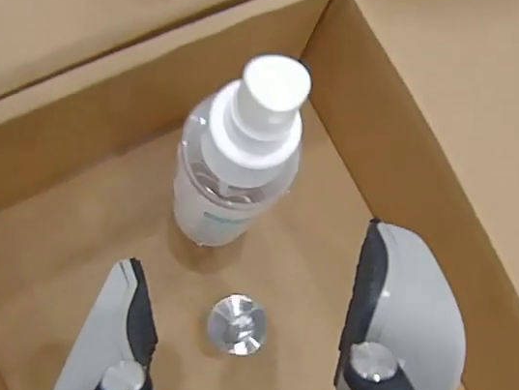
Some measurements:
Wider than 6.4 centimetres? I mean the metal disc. No.
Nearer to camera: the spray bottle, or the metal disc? The spray bottle.
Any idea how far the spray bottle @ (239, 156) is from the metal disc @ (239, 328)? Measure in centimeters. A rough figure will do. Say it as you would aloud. Twelve centimetres.
